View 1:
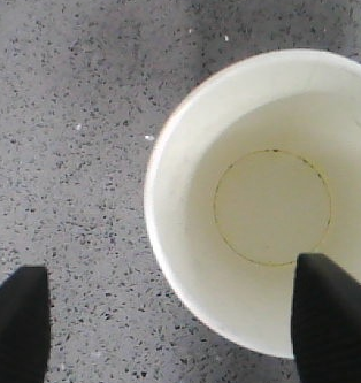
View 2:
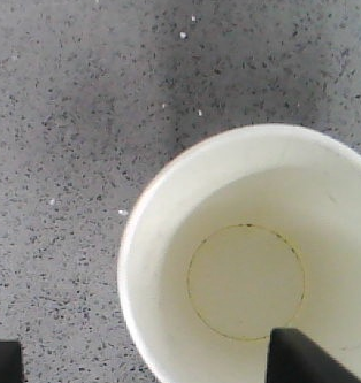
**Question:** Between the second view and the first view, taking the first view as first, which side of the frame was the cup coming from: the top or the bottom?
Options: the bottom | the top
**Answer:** the top

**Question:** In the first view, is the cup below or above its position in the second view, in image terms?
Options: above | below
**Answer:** above

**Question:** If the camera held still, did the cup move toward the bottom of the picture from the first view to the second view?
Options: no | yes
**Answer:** yes

